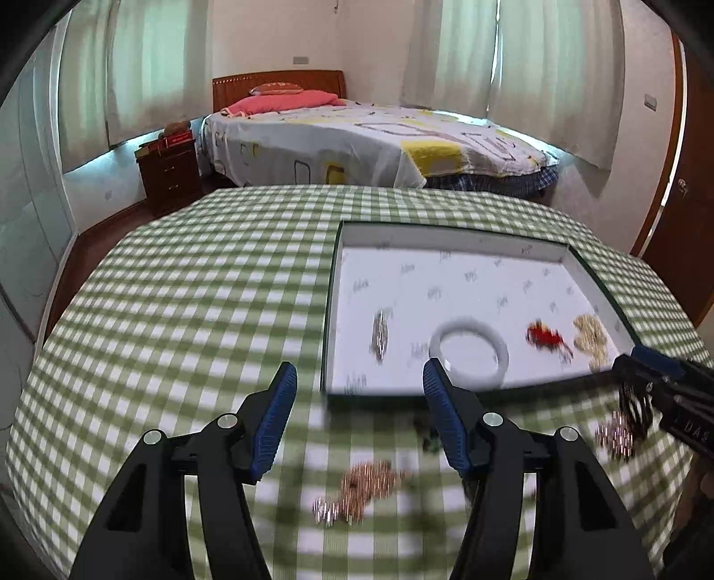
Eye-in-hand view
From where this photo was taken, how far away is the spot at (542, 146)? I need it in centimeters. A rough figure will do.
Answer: 126 cm, roughly.
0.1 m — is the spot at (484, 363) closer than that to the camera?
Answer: no
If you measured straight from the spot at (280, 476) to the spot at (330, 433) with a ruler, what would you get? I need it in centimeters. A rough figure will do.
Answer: I get 4 cm.
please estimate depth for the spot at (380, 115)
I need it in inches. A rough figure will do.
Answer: 43 in from the camera.
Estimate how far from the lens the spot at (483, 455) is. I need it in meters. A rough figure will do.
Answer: It's 0.06 m away.
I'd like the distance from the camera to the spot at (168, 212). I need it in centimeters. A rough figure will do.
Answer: Maybe 158 cm.
